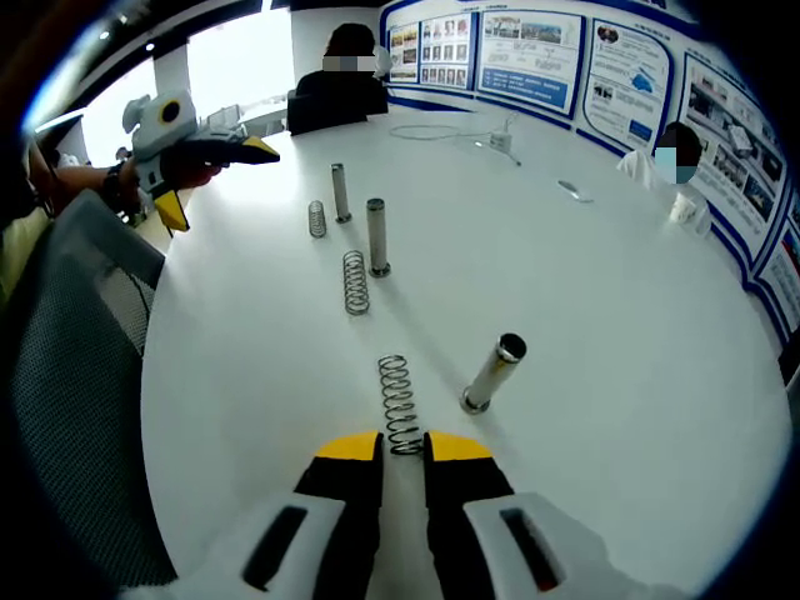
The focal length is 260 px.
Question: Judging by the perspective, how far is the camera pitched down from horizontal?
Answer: 49°

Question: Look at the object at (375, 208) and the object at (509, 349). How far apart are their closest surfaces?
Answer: 10.3 cm

